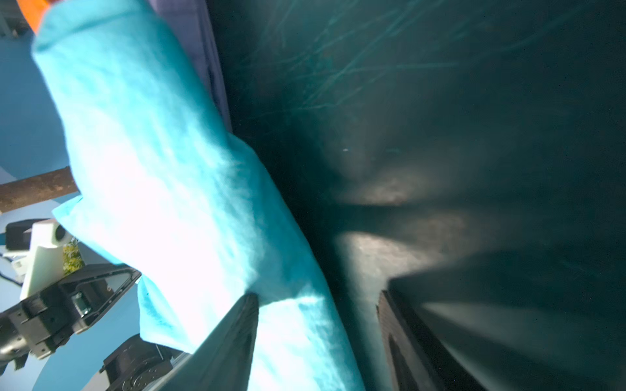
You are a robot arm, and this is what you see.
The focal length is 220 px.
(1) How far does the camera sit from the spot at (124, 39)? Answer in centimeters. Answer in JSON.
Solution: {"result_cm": 6.4}
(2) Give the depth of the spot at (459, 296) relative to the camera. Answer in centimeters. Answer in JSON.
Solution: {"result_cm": 7.4}
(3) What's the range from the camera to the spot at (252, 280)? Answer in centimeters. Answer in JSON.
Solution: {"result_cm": 9.4}
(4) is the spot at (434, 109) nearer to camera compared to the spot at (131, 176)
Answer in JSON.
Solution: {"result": true}
